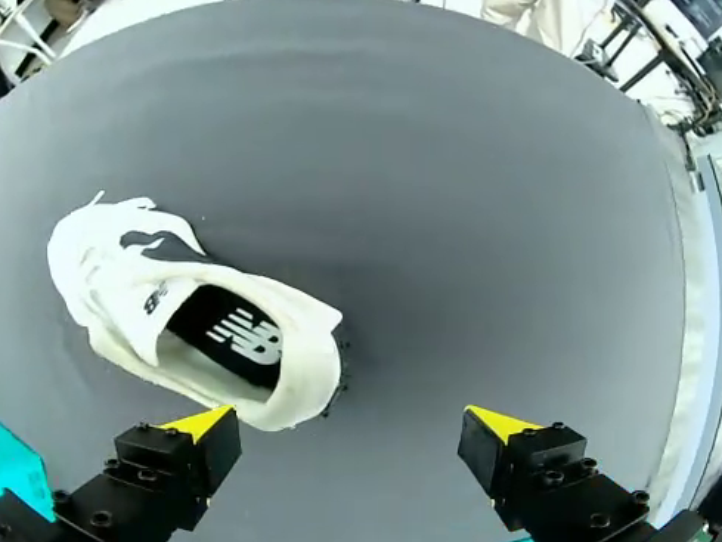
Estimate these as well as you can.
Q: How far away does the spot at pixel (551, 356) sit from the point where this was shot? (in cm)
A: 24.8
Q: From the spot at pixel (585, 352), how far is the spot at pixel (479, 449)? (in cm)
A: 25.1
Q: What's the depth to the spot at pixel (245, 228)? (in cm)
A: 24.1
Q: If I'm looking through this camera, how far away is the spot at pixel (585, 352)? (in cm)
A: 25.2
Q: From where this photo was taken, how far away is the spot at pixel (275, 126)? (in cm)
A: 25.6
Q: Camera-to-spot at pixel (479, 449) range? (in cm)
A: 8.9
